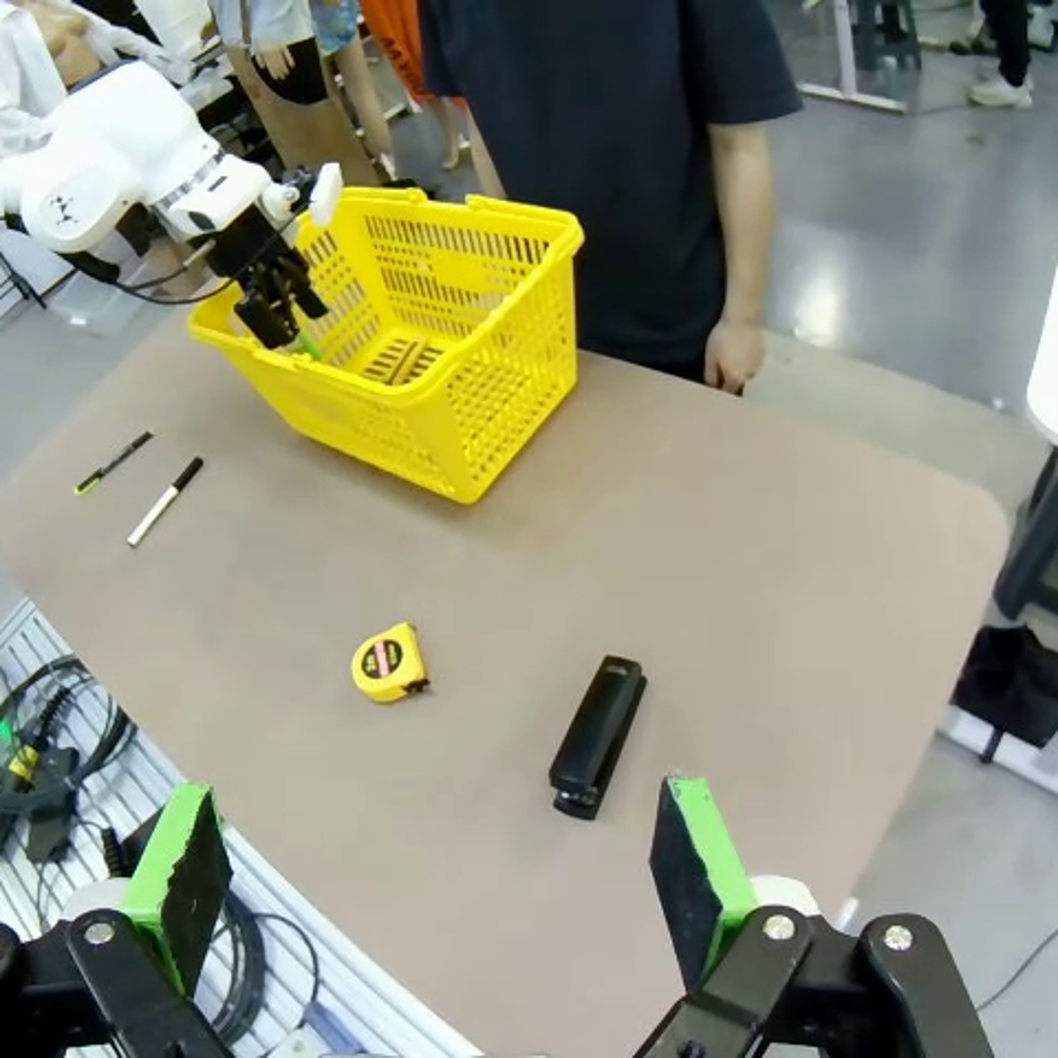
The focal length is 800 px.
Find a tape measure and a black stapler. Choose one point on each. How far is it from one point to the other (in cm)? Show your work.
Tape measure: at (391, 673), depth ≈ 65.6 cm
Black stapler: at (591, 748), depth ≈ 54.4 cm
Offset across the image ≈ 15.0 cm
Depth offset = 65.6 - 54.4 = 11.2 cm
Distance = sqrt(offset across the image^2 + depth offset^2) = sqrt(15.0^2 + 11.2^2) = 18.7 cm
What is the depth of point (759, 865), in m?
0.487
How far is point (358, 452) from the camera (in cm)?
81.5
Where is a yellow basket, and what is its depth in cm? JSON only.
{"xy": [395, 265], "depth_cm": 88.1}
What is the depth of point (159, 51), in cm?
227.7
